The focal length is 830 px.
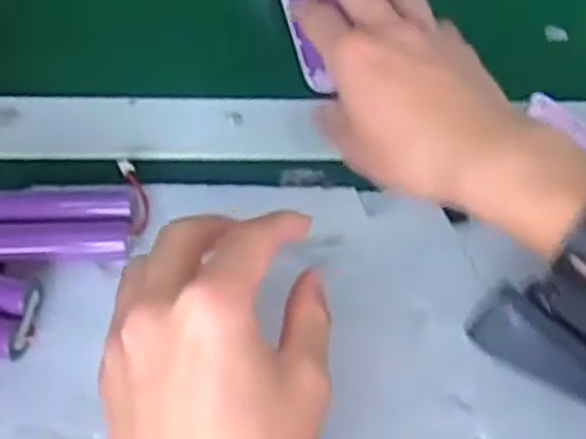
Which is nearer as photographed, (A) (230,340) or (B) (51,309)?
(A) (230,340)

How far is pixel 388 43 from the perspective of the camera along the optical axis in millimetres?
364

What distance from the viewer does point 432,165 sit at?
0.342 metres

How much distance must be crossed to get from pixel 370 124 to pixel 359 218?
70 mm

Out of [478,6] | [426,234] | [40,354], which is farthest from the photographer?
[478,6]

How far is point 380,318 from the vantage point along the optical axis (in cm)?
38.9

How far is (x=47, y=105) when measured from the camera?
1.493ft

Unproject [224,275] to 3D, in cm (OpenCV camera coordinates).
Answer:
(-2.4, 1.9, 29.0)

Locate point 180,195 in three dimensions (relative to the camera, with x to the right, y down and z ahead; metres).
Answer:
(-0.056, -0.012, 0.413)

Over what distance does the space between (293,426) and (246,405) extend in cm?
2.1

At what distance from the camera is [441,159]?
0.340 m

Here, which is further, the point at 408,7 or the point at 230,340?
the point at 408,7

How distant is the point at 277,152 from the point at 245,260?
156mm

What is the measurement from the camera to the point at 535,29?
911 mm

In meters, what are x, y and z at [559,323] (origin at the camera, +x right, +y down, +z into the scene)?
(0.105, 0.041, 0.332)

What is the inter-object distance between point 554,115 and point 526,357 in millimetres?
149

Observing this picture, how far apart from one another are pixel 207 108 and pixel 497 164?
0.608 ft

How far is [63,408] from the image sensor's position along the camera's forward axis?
355 millimetres

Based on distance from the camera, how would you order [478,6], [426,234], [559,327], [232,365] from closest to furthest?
[232,365], [559,327], [426,234], [478,6]

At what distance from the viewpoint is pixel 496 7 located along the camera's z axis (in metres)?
0.880

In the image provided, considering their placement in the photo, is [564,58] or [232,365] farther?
[564,58]

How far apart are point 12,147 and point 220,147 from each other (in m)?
0.110

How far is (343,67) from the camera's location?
36.4 centimetres
